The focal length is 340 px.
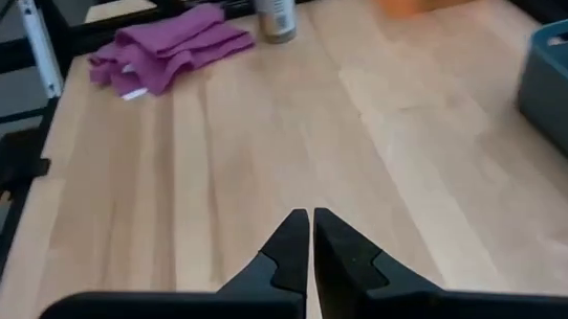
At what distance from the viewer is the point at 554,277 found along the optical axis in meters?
0.282

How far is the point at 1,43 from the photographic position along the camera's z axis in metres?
0.608

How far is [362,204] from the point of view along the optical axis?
13.59 inches

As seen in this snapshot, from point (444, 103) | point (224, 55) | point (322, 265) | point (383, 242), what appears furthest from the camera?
point (224, 55)

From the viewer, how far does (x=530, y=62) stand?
1.171 feet

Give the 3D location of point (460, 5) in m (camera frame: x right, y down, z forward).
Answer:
(0.284, -0.248, 0.550)

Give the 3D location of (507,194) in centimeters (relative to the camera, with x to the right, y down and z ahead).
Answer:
(21.9, 3.4, 33.4)

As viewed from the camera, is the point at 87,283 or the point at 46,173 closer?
the point at 87,283

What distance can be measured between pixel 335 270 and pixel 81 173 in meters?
0.433

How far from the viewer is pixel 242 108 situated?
457 millimetres

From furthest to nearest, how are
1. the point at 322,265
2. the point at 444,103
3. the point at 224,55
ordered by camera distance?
the point at 224,55 → the point at 444,103 → the point at 322,265

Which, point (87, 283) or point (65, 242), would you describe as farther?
point (65, 242)

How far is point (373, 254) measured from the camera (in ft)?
0.239

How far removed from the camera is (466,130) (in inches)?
15.33

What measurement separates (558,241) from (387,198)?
0.148 m

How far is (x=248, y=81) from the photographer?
493 mm

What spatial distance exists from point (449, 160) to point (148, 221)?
33.0 cm

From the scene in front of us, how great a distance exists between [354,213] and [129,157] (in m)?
0.286

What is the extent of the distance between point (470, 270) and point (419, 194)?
0.083 meters

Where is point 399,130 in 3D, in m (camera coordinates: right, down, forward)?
(0.136, -0.034, 0.401)

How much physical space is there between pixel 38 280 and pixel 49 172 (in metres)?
0.153

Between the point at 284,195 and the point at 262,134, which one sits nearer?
the point at 284,195

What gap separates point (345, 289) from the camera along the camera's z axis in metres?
0.071
